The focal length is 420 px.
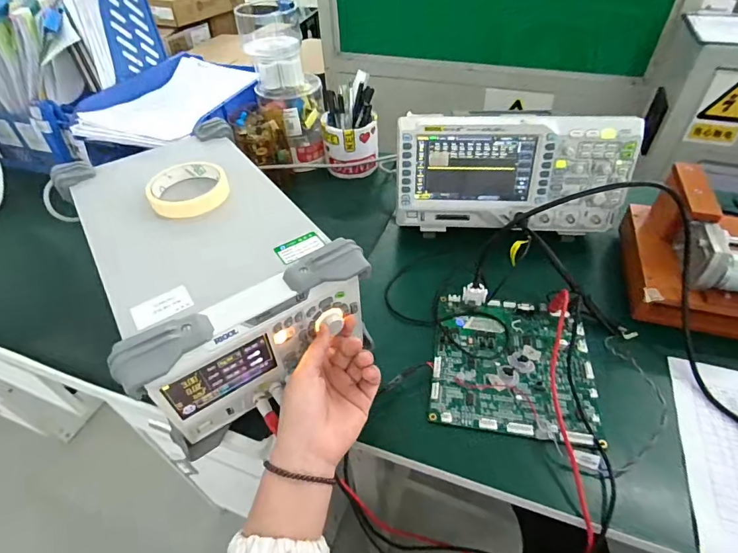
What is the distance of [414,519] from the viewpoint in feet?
3.214

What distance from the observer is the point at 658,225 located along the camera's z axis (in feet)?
1.893

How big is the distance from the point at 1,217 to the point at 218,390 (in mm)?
673

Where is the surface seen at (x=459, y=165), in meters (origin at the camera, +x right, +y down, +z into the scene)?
(0.127, -0.156, 0.587)

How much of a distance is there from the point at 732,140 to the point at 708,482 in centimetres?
90.3

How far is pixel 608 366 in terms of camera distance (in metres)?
0.492

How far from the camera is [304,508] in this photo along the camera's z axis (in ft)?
1.131

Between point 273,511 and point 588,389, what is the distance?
1.148 ft

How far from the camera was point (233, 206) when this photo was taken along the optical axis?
50.6 centimetres

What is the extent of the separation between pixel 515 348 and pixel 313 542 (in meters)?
0.312

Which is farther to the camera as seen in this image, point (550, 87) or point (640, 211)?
point (550, 87)

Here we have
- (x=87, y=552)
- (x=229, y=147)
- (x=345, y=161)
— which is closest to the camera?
(x=229, y=147)

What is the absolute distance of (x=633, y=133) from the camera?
0.540 metres

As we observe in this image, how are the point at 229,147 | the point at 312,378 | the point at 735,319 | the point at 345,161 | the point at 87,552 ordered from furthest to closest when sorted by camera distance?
1. the point at 87,552
2. the point at 345,161
3. the point at 229,147
4. the point at 735,319
5. the point at 312,378

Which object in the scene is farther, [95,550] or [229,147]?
[95,550]

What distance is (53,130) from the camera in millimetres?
739

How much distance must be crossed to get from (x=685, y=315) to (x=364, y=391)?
0.382 meters

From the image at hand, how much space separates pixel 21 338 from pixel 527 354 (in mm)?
730

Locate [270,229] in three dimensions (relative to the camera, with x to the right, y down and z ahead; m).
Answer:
(-0.113, -0.054, 0.479)

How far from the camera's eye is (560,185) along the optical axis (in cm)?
57.8

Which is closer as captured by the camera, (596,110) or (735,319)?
(735,319)

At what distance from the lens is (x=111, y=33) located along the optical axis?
77.4 cm

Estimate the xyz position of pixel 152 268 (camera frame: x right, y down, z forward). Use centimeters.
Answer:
(-22.6, -0.9, 43.5)
